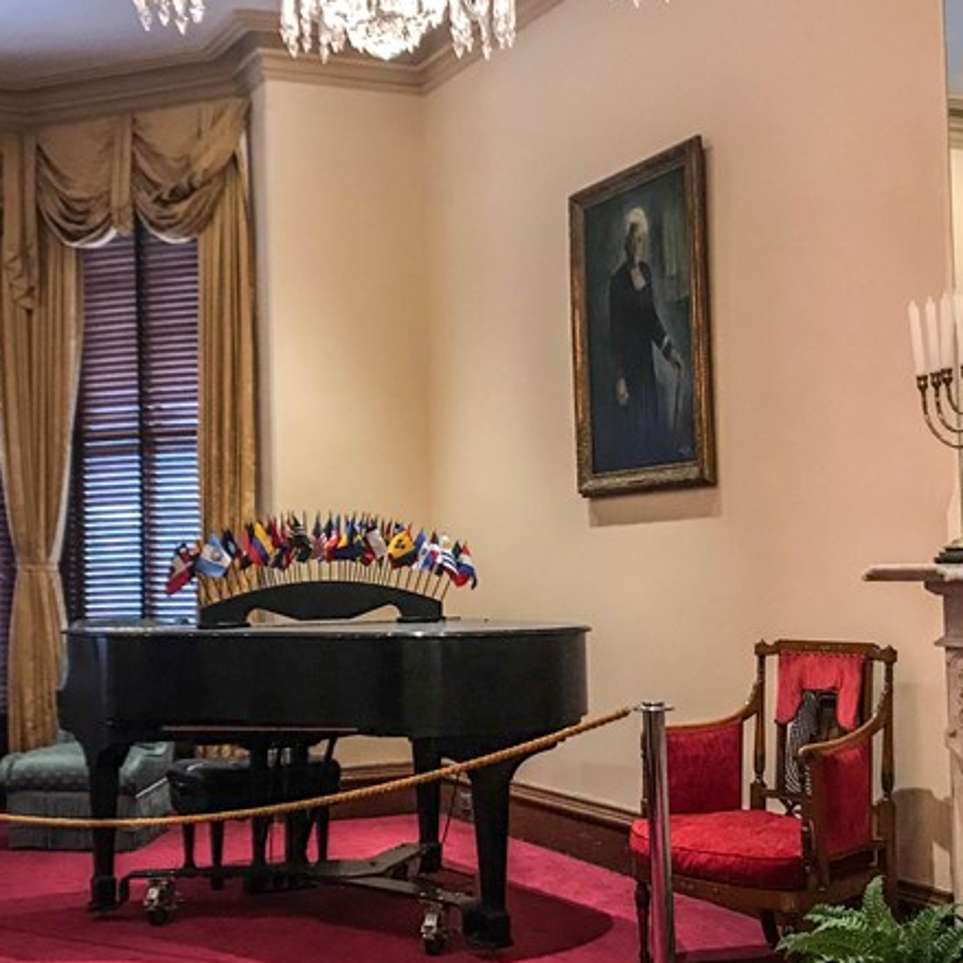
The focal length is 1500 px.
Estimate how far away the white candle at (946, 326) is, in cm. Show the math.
Edge pixels: (946, 293), (948, 368)
Actual size ≈ 18.1 cm
Size in the image = √((948 - 946)² + (368 - 293)²) = 75 px
Depth = focal length · actual size / size in the image = 1500 · 18.1 / 75 = 362.0 cm
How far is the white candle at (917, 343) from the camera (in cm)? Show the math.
Edge pixels: (912, 301), (920, 376)
Actual size ≈ 18.3 cm
Size in the image = √((920 - 912)² + (376 - 301)²) = 75 px
Depth = focal length · actual size / size in the image = 1500 · 18.3 / 75 = 366.0 cm
